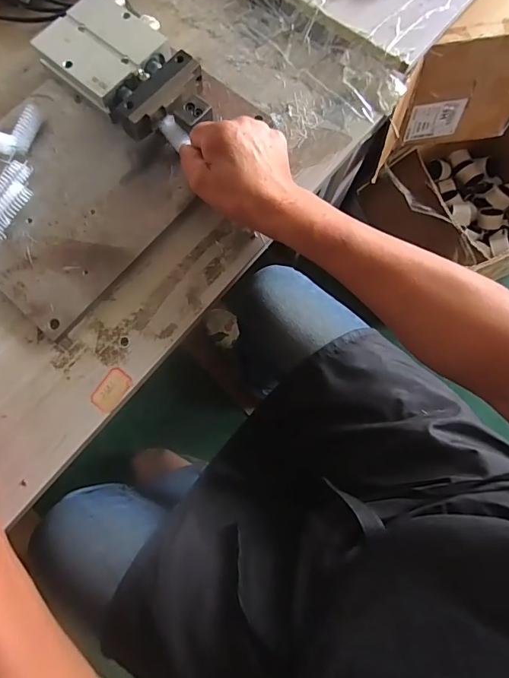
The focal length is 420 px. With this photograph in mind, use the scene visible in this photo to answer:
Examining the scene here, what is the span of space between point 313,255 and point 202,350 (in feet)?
2.322

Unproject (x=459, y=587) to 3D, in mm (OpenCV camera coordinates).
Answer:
(128, 154, 301)

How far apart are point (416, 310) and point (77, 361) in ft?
0.981

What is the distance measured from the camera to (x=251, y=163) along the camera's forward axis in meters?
0.340

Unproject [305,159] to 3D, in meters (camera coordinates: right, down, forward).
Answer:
(0.054, -0.191, 0.430)

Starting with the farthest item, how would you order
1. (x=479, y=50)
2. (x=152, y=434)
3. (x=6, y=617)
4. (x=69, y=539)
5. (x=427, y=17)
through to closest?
(x=152, y=434), (x=479, y=50), (x=69, y=539), (x=427, y=17), (x=6, y=617)

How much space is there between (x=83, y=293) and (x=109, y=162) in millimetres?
145

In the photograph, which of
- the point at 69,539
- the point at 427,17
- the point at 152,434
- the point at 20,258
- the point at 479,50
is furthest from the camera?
the point at 152,434

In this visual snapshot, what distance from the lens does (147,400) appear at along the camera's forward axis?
1.087 meters

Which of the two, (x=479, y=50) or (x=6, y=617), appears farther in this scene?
(x=479, y=50)

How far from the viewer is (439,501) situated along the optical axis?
47.1cm

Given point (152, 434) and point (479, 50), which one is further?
point (152, 434)

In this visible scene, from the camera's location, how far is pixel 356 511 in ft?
1.588

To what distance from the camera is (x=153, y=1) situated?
0.458m

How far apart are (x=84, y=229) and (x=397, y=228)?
0.696 m

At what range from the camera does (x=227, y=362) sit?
1.041m

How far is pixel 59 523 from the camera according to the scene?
539 mm

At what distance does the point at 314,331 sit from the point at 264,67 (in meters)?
0.317

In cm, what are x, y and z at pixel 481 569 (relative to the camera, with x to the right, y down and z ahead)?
(15.2, 15.3, 32.3)

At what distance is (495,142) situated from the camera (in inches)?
41.76

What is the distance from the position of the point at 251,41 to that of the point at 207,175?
0.238 metres

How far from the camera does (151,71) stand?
39.4 centimetres

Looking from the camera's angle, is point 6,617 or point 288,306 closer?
point 6,617
